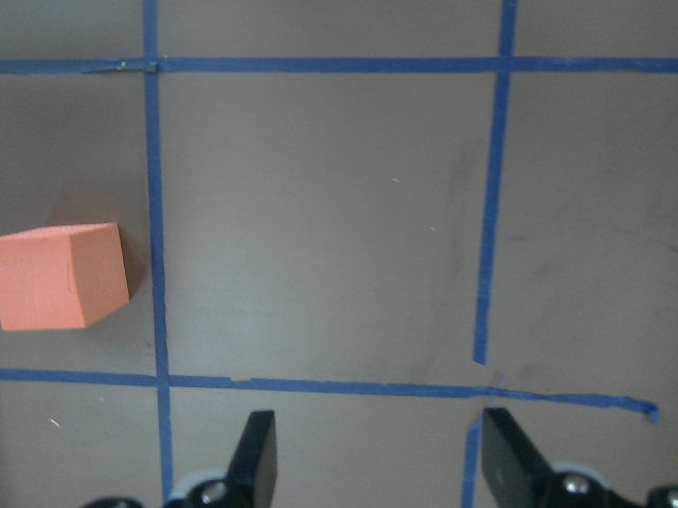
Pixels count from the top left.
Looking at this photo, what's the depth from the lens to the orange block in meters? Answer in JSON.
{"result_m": 0.314}
